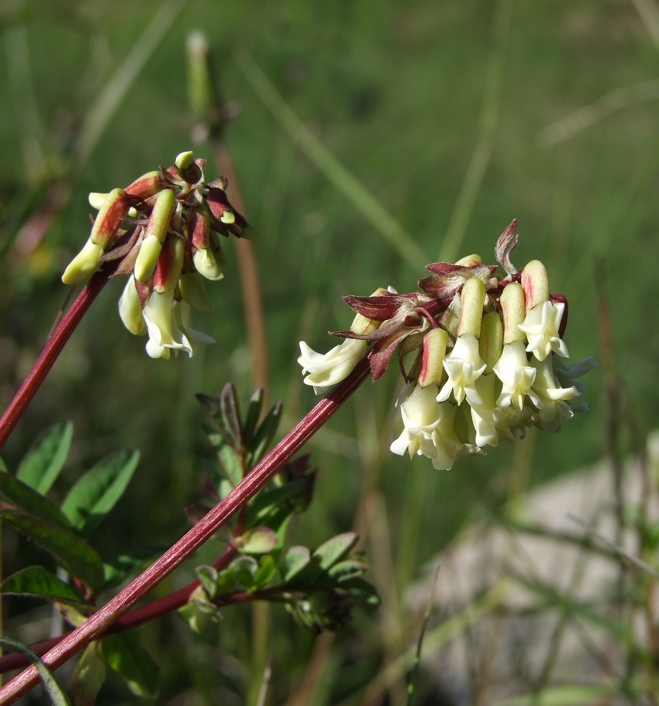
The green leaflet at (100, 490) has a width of 0.007 m.
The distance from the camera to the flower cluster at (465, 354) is 0.139 m.
